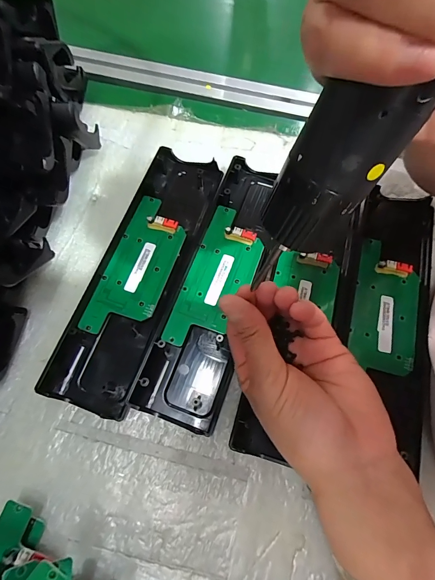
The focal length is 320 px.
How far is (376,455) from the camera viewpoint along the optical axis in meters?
0.162

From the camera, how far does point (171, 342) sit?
0.865 feet

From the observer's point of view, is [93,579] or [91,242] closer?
[93,579]

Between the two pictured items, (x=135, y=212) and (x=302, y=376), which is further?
(x=135, y=212)

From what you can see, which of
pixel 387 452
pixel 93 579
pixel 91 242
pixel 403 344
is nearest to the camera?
pixel 387 452

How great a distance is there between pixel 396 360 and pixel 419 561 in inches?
5.32

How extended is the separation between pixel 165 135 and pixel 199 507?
13.86 inches

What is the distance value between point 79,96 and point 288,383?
15.18 inches

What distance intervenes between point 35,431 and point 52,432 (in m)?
0.012

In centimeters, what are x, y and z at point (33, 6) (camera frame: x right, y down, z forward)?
(-16.8, -25.9, 29.6)

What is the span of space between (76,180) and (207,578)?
0.359m

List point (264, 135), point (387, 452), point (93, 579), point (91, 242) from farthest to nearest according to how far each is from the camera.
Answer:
1. point (264, 135)
2. point (91, 242)
3. point (93, 579)
4. point (387, 452)

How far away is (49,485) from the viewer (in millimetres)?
236

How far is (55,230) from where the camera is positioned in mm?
313

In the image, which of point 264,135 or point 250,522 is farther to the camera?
point 264,135

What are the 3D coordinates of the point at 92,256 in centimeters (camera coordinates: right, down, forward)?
(-11.6, -3.2, 30.2)

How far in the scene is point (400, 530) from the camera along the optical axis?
0.511 ft

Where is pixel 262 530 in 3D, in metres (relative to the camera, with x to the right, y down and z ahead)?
(0.032, 0.167, 0.226)

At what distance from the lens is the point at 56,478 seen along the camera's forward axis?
0.237 meters

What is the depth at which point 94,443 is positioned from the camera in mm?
246

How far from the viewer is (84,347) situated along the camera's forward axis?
0.879ft

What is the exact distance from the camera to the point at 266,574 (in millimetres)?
215

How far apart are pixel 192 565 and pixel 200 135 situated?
15.05 inches
